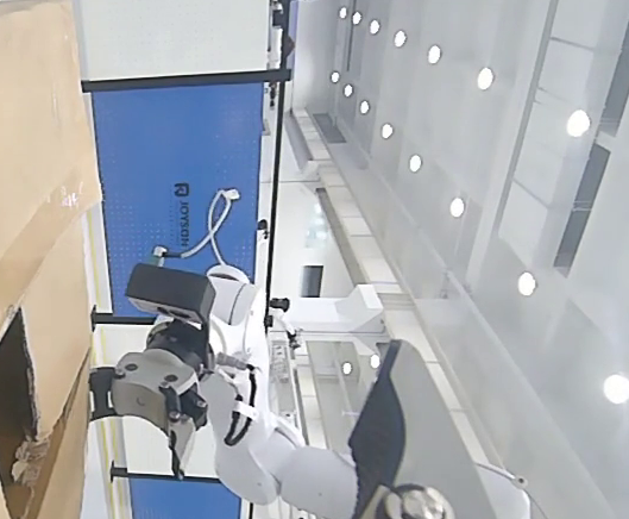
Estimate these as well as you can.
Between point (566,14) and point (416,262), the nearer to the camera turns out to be point (566,14).
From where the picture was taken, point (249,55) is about 2.91 metres away.
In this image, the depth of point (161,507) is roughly 3.83 metres.
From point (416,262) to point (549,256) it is 1.54 metres.
